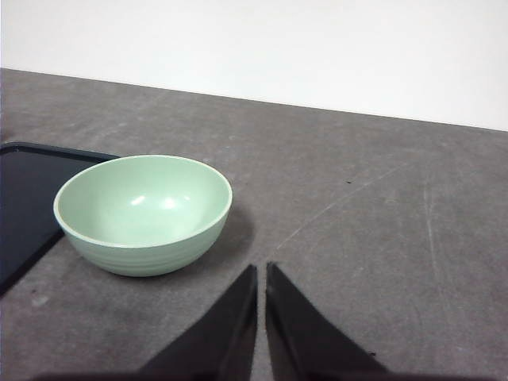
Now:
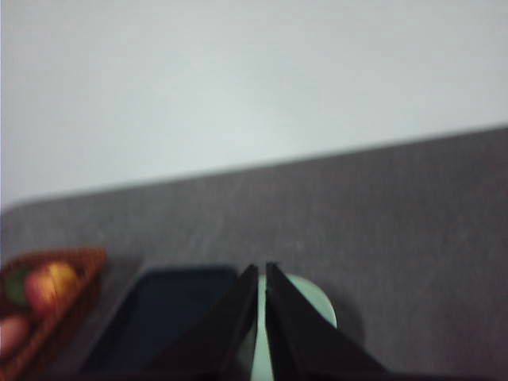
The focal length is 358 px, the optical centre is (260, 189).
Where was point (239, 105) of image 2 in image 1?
[179, 14]
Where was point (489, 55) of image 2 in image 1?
[427, 44]
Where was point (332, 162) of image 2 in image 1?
[259, 106]
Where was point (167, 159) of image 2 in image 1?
[78, 53]
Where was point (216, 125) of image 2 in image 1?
[146, 29]
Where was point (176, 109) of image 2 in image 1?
out of view
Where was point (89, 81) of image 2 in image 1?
out of view
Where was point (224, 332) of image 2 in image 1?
on the gripper
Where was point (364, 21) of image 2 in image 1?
out of view
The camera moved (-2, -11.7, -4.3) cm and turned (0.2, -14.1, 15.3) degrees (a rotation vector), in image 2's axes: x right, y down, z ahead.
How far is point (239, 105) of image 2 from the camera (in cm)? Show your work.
Match in image 1: (179, 14)
Lens distortion: small
Without the rotation = (179, 14) rotated by (-0.2, 14.1, -15.3) degrees = (226, 37)
Disparity in y = 37 - 105 = -68 px
Pixels from centre = 37 - 189 = -152 px
Depth = (focal length * move down - pixels from centre * move ahead) / disparity = (358 * (-11.7) - (-152) * (-4.3)) / (-68) = (-4188.6 - 653.6) / (-68) = -4842.2 / (-68) = 71.2 cm
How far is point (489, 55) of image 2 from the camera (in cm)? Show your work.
Match in image 1: (427, 44)
Lens distortion: small
Without the rotation = (427, 44) rotated by (-0.2, 14.1, -15.3) degrees = (495, -33)
Disparity in y = -33 - 55 = -88 px
Pixels from centre = -33 - 189 = -222 px
Depth = (focal length * move down - pixels from centre * move ahead) / disparity = (358 * (-11.7) - (-222) * (-4.3)) / (-88) = (-4188.6 - 954.6) / (-88) = -5143.2 / (-88) = 58.4 cm
